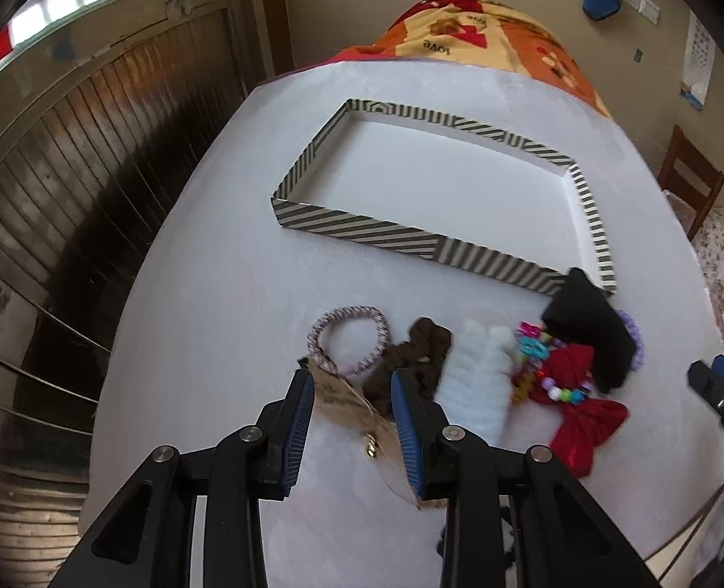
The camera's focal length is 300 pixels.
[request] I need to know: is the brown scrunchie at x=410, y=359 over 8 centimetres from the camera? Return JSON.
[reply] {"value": true}
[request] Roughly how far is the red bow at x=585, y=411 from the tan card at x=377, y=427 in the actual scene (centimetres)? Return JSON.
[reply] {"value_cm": 15.9}
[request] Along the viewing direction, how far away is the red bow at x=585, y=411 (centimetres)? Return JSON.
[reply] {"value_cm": 16.2}
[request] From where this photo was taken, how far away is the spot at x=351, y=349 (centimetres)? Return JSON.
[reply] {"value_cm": 21.4}
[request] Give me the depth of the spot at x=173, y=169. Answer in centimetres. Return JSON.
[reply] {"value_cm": 39.6}
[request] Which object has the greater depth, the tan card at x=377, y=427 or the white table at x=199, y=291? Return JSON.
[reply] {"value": "white table"}
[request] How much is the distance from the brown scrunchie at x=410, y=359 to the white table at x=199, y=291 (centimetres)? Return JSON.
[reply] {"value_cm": 18.8}
